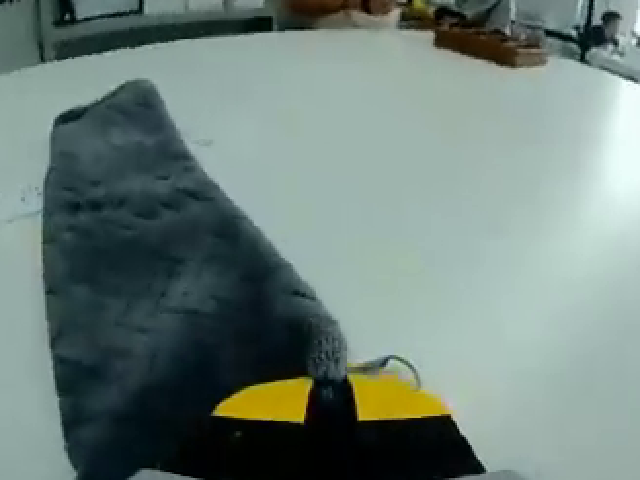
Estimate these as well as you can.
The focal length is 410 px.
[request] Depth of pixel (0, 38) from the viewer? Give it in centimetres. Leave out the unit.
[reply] 158.3
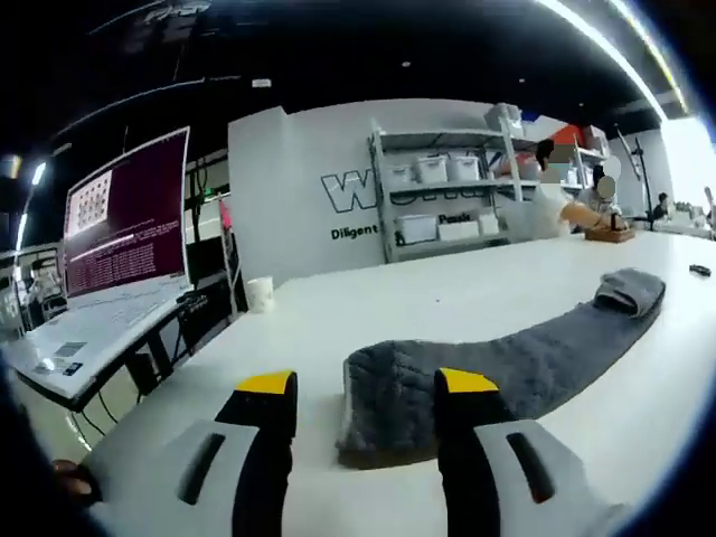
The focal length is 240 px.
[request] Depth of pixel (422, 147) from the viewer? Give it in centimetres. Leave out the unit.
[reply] 252.2
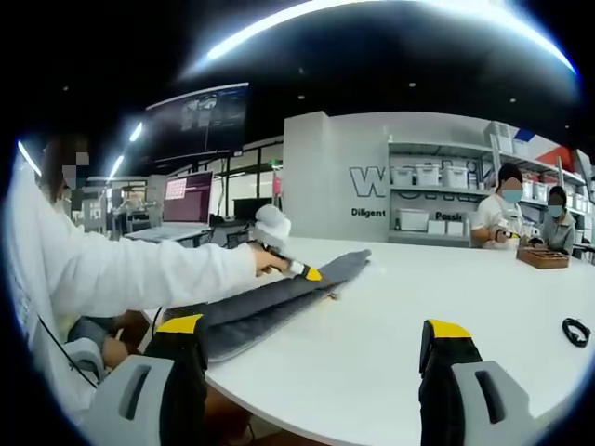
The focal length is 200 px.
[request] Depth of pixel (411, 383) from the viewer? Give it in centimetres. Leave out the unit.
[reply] 16.8
